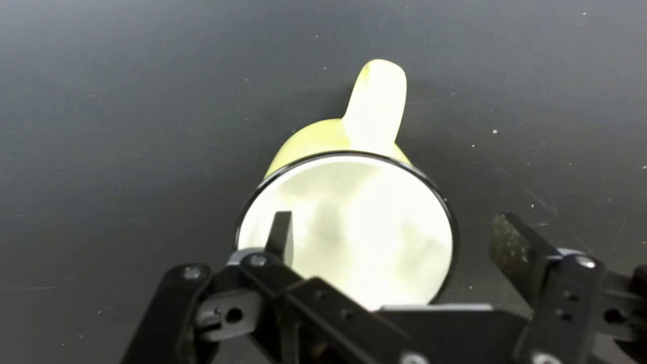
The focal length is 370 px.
[request] What's the camera's distance to the spot at (0, 21)?
A: 19.9 cm
B: 13.0 cm
[reply] A
[request] Distance of the spot at (361, 98) from the lens?
A: 7.0 cm
B: 4.1 cm
C: 11.9 cm
D: 20.1 cm
[reply] D
[request] Please report the distance between the lens and the spot at (404, 349).
A: 4.3 cm
B: 1.6 cm
C: 2.6 cm
D: 7.2 cm
[reply] D
